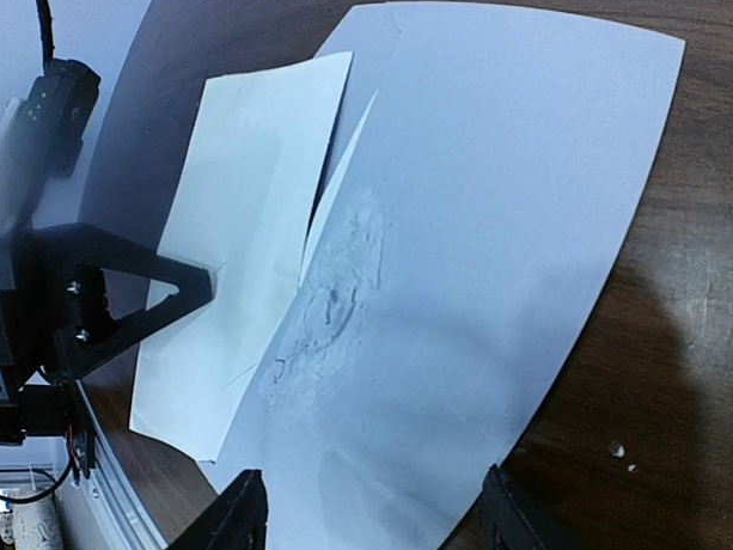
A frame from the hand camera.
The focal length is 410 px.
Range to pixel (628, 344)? ~0.078m
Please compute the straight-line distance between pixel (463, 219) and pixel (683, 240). ~0.059m
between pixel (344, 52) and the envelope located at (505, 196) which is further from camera pixel (344, 52)
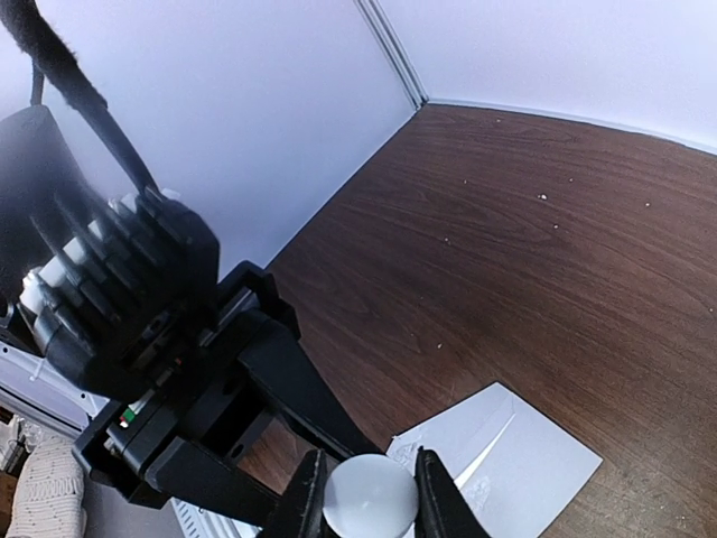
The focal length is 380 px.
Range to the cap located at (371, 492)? ~0.077m
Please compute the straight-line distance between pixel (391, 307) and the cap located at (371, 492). ~0.393m
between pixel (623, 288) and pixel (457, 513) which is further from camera pixel (623, 288)
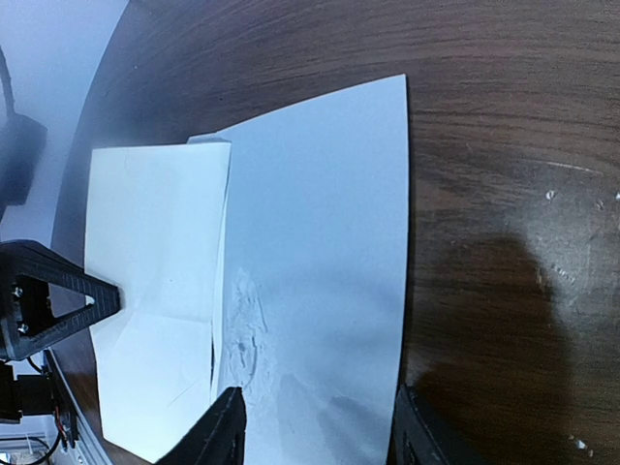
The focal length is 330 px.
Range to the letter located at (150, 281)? ~0.163m
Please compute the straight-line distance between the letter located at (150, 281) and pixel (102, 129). ~0.289m
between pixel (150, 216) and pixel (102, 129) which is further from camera pixel (102, 129)
